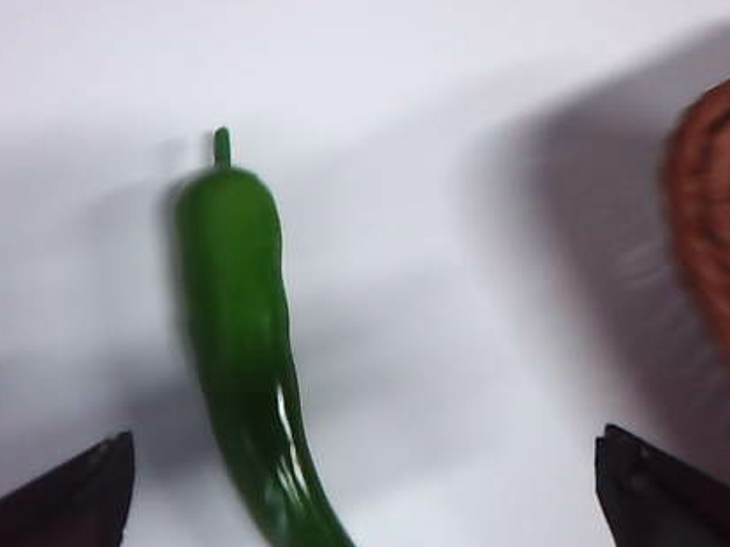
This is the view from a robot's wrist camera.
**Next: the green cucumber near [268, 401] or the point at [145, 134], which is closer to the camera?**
the green cucumber near [268, 401]

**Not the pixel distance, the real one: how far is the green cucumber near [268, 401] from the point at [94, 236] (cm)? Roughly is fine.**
around 8cm

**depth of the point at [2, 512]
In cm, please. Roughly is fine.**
around 9cm

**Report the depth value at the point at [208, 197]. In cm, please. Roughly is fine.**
around 24cm

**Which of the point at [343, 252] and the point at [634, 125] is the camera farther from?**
the point at [634, 125]

